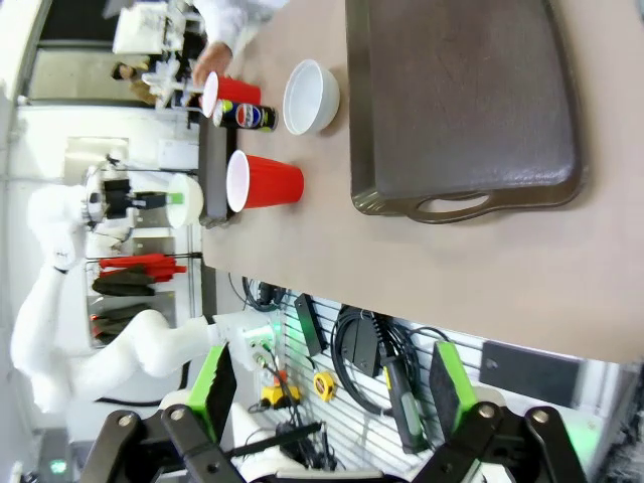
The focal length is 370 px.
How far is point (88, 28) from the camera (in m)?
2.784
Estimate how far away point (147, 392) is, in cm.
355.0
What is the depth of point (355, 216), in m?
0.490
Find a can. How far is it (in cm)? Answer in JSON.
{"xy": [231, 115], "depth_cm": 62.5}
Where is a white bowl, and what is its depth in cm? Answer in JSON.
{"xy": [309, 90], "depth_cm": 54.4}
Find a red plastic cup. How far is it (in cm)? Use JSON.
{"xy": [258, 181], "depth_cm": 54.3}
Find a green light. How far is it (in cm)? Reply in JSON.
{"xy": [56, 465], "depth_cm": 276.7}
